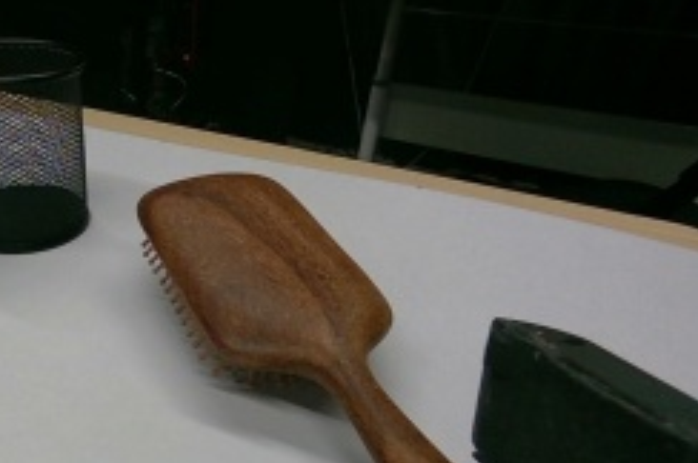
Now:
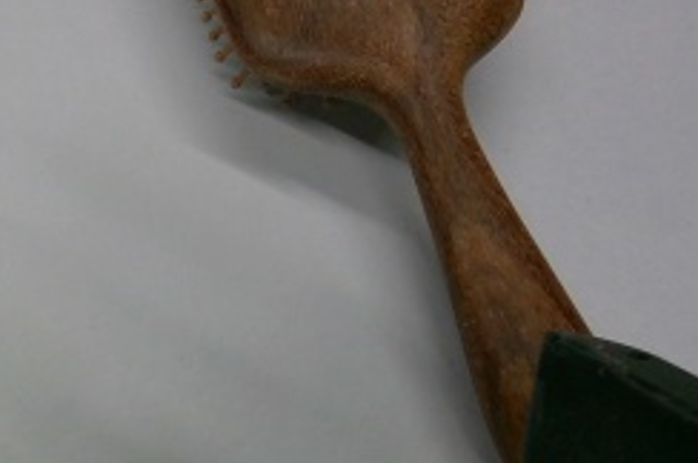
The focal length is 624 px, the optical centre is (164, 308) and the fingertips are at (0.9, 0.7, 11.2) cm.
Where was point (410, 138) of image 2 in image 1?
[341, 394]
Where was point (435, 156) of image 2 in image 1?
[359, 401]
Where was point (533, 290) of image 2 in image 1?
out of view
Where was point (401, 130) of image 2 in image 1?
[334, 389]
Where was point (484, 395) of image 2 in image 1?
out of view
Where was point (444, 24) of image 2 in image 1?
[346, 325]
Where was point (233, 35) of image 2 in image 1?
[211, 338]
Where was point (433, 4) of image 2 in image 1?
[337, 315]
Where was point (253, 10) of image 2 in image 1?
[223, 322]
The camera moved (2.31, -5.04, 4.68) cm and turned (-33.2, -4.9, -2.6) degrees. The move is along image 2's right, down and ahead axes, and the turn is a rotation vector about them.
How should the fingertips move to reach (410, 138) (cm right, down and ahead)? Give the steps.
Match in image 1: (341, 394)
Lens distortion: small
Without the rotation = (341, 394) rotated by (33.2, 4.9, 2.6) degrees = (426, 20)
Parallax in y = 20 − 138 = -118 px
Pixels from centre = 20 − 308 = -288 px
Depth = (focal length × move down − pixels from centre × move ahead) ÷ parallax = (624 × (-5.04) − (-288) × 4.68) ÷ (-118) = (-3144.96 − (-1347.84)) ÷ (-118) = -1797.12 ÷ (-118) = 15.2 cm
Right of the camera = (x − centre x) × depth ÷ focal length = (410 − 164) × 15.2 ÷ 624 = 6.0 cm
Down from the camera = (y − centre y) × depth ÷ focal length = (138 − 308) × 15.2 ÷ 624 = -4.1 cm
From the fingertips = (right, down, depth) − fingertips = (6.0, -4.1, 15.2) − (0.9, 0.7, 11.2) = (5.1, -4.8, 4.0) cm
Between the fingers? no
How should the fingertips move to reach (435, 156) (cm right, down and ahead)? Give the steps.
Match in image 1: (359, 401)
Lens distortion: small
Without the rotation = (359, 401) rotated by (33.2, 4.9, 2.6) degrees = (444, 29)
Parallax in y = 29 − 156 = -127 px
Pixels from centre = 29 − 308 = -279 px
Depth = (focal length × move down − pixels from centre × move ahead) ÷ parallax = (624 × (-5.04) − (-279) × 4.68) ÷ (-127) = (-3144.96 − (-1305.72)) ÷ (-127) = -1839.24 ÷ (-127) = 14.5 cm
Right of the camera = (x − centre x) × depth ÷ focal length = (435 − 164) × 14.5 ÷ 624 = 6.3 cm
Down from the camera = (y − centre y) × depth ÷ focal length = (156 − 308) × 14.5 ÷ 624 = -3.5 cm
From the fingertips = (right, down, depth) − fingertips = (6.3, -3.5, 14.5) − (0.9, 0.7, 11.2) = (5.4, -4.2, 3.3) cm
Between the fingers? no
